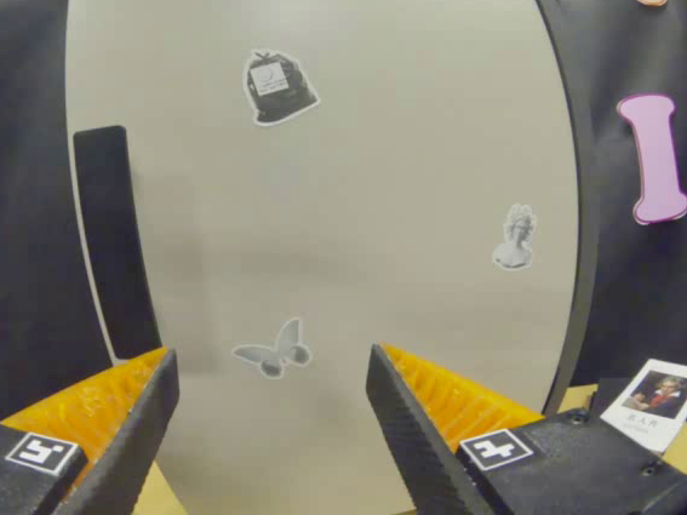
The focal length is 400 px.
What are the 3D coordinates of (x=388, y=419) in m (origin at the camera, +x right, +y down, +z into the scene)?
(0.018, 0.065, 0.126)

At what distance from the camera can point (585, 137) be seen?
0.255 metres

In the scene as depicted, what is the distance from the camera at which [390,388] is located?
5.01 inches

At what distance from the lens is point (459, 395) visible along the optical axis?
0.369 ft

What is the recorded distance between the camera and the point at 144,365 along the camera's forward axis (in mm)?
125

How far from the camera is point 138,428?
0.303 feet

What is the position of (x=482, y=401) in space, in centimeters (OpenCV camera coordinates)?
(4.5, 5.1, 10.7)

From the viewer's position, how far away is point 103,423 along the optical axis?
8.5cm

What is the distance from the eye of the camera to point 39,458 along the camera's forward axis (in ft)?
0.178

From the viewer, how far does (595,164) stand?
0.261 metres

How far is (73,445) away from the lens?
0.064m

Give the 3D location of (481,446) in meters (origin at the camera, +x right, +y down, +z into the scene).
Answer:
(0.036, 0.052, 0.079)

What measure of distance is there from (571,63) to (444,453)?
32.0cm
